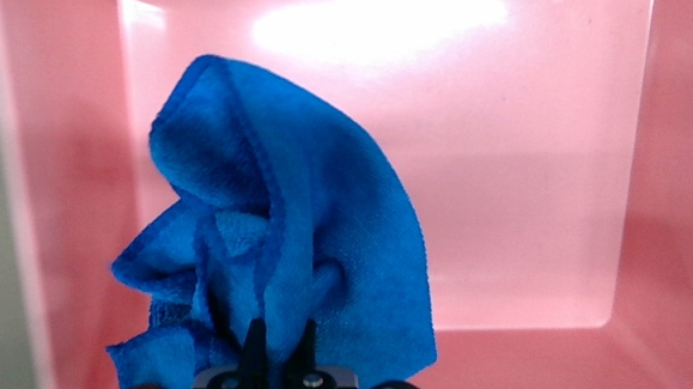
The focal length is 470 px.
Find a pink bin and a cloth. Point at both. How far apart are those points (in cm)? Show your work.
Pink bin: at (499, 30), depth ≈ 26.2 cm
Cloth: at (290, 228), depth ≈ 15.8 cm
Offset across the image ≈ 15.2 cm
Depth offset = 26.2 − 15.8 = 10.4 cm
Distance = √(offset across the image² + depth offset²) = √(15.2² + 10.4²) = 18.4 cm
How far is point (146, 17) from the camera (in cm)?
25.9
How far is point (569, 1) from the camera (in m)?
0.258
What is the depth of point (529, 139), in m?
0.275
